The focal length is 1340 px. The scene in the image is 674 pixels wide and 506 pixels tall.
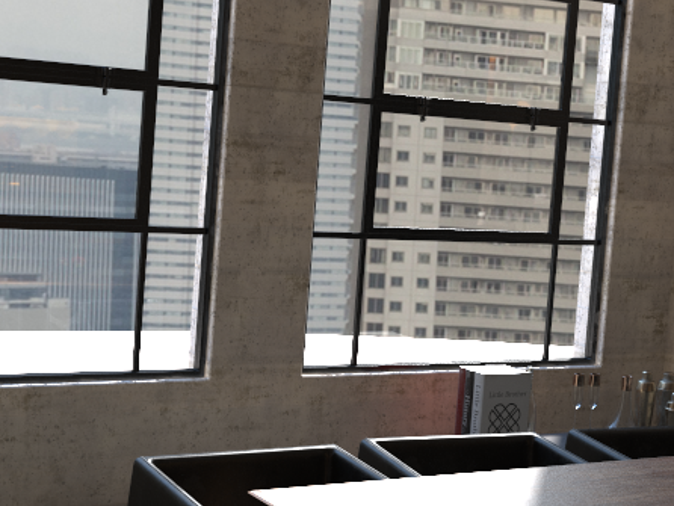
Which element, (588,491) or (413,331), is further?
(413,331)

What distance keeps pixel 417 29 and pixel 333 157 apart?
2.45ft

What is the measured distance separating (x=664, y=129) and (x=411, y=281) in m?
1.69

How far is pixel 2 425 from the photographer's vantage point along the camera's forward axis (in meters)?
5.41

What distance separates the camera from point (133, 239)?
567 cm

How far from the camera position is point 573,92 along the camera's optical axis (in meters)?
6.78

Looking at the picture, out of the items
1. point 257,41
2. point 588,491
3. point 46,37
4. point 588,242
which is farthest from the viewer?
point 588,242

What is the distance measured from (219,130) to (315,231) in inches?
26.5

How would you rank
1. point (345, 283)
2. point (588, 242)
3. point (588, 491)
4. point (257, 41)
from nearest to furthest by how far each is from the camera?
point (588, 491)
point (257, 41)
point (345, 283)
point (588, 242)

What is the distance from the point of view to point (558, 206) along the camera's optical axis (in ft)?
22.3

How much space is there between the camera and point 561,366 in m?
6.90

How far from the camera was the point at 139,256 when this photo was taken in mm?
5697

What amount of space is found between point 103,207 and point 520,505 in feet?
8.42

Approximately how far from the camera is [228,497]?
4.11 m

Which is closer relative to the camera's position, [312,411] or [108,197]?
[108,197]

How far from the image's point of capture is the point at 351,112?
614cm

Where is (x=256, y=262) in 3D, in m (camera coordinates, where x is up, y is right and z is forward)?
(-0.04, -0.35, 5.90)

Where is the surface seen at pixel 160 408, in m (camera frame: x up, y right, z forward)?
(-0.66, -0.75, 5.75)

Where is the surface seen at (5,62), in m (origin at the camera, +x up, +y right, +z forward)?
(0.75, -1.31, 5.30)

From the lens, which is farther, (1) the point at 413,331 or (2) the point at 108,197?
(1) the point at 413,331

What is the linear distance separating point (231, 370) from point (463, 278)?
133cm

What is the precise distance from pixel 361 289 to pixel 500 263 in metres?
0.82

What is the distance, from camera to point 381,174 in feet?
20.5
